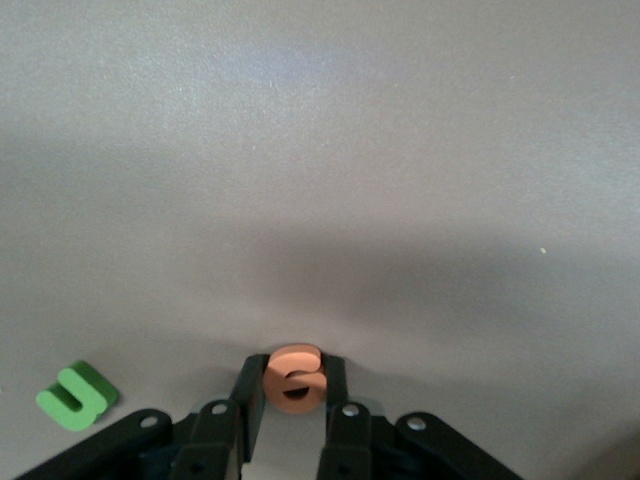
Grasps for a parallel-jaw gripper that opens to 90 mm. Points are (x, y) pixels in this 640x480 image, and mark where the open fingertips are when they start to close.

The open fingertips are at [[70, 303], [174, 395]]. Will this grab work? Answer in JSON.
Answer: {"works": false, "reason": "misses"}

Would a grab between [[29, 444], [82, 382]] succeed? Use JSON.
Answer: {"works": false, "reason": "finger_hits_object"}

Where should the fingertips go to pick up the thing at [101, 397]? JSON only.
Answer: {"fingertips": [[48, 426], [117, 359]]}

